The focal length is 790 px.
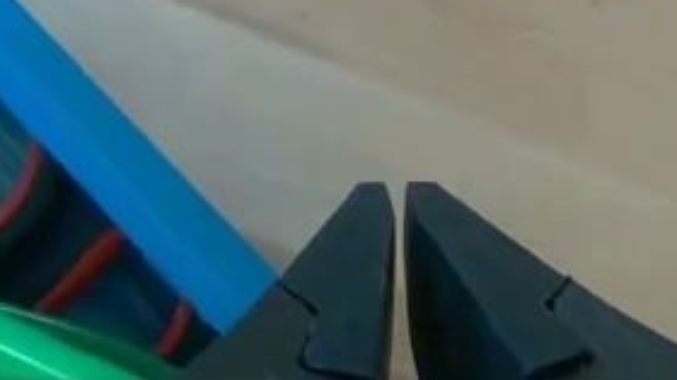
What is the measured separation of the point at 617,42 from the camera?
0.127m

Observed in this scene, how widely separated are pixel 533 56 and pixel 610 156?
0.067 feet

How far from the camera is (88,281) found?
133mm

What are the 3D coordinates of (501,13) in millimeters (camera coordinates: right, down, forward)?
(27, -30, 130)

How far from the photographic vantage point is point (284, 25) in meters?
0.136

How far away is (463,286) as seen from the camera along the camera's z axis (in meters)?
0.079

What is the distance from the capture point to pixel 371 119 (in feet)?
0.445

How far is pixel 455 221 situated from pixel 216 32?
0.216 feet

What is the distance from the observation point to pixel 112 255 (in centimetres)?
13.1

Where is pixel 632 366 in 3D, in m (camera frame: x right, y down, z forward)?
(0.023, 0.013, 0.063)

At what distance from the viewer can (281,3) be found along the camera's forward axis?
13.6 centimetres

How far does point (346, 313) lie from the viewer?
0.071m

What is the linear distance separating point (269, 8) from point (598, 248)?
69 mm

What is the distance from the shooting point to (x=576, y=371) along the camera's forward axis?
0.063 metres

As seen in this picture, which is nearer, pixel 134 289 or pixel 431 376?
pixel 431 376

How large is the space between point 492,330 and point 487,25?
2.84 inches

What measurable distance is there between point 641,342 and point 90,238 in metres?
0.093

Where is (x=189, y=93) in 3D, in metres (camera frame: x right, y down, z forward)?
(-0.027, -0.018, 0.141)

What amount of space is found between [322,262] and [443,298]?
1.4cm

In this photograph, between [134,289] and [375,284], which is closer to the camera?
[375,284]
